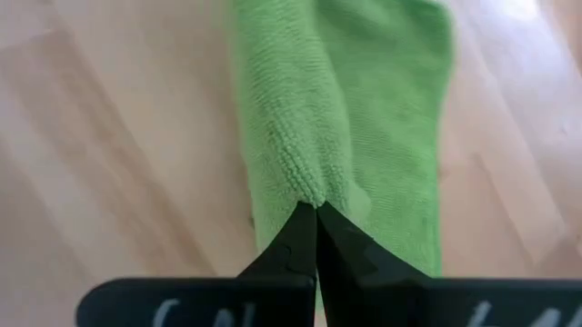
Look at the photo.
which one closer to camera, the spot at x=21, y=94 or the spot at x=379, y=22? spot at x=21, y=94
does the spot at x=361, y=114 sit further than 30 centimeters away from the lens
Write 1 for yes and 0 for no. 0
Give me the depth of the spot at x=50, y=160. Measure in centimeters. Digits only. 13.2
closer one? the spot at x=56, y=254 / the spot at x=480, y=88 spot at x=56, y=254
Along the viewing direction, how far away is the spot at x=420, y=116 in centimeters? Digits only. 18.6
